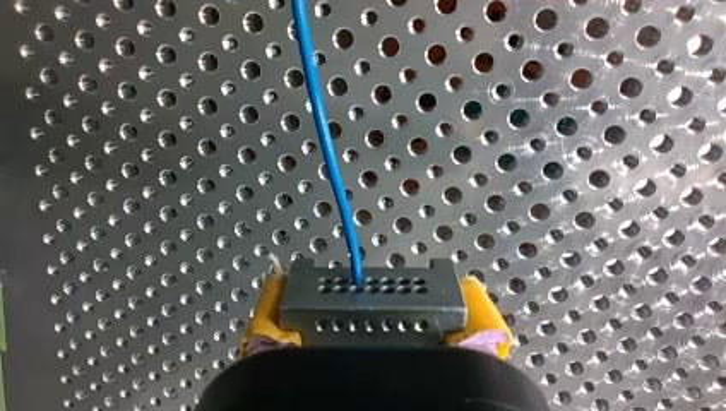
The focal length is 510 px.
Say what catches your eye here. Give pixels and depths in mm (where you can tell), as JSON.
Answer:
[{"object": "blue cable", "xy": [331, 154]}, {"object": "connector", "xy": [372, 300], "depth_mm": 113}]

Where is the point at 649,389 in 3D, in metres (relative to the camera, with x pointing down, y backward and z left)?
(0.087, -0.266, -0.146)

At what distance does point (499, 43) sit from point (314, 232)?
0.401 ft

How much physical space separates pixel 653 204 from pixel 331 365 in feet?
0.662

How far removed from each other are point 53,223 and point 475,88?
23.3 centimetres

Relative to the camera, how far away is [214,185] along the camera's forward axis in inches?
10.28

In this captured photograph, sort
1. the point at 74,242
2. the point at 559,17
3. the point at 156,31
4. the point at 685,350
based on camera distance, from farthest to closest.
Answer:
1. the point at 74,242
2. the point at 685,350
3. the point at 156,31
4. the point at 559,17

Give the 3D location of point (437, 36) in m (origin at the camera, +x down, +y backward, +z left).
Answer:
(-0.076, -0.216, -0.030)

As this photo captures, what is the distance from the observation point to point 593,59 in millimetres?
210

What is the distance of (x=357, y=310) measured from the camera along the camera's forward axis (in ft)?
0.364

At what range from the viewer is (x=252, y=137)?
9.66 inches

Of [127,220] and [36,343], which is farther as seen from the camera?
[36,343]

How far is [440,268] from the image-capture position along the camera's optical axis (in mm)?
124

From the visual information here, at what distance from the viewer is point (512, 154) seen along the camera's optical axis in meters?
0.230

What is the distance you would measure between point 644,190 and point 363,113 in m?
0.129

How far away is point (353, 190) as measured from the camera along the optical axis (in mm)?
248

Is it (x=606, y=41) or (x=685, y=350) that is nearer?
(x=606, y=41)

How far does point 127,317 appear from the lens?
0.301m
